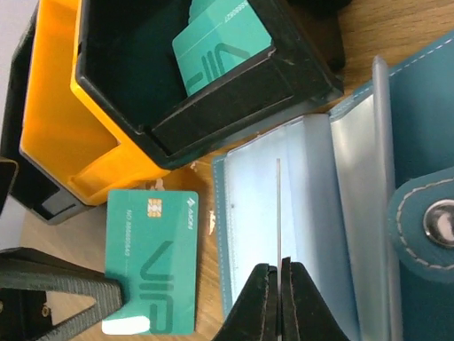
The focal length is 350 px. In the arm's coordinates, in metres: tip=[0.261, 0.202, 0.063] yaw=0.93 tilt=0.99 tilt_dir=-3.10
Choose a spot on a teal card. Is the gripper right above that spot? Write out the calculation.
Teal card: at (151, 247)
Going straight down, the gripper lands at: (356, 275)
Offset right in the picture ≈ -0.131 m
Offset up in the picture ≈ 0.011 m
Picture right, in the arm's axes = (cos(yaw), sin(yaw)) = (cos(0.93), sin(0.93)) = (0.598, 0.802)
Picture up, in the arm's axes = (-sin(yaw), cos(yaw)) = (-0.802, 0.598)
Move = offset right × picture right + offset up × picture up = -0.131 × (0.598, 0.802) + 0.011 × (-0.802, 0.598) = (-0.087, -0.098) m
Target = tip + move = (0.261, 0.202) + (-0.087, -0.098) = (0.174, 0.104) m
Length of the move = √((-0.087)² + (-0.098)²) = 0.131 m
Lined up (within 0.02 m)? 0.131 ≥ 0.02, so no
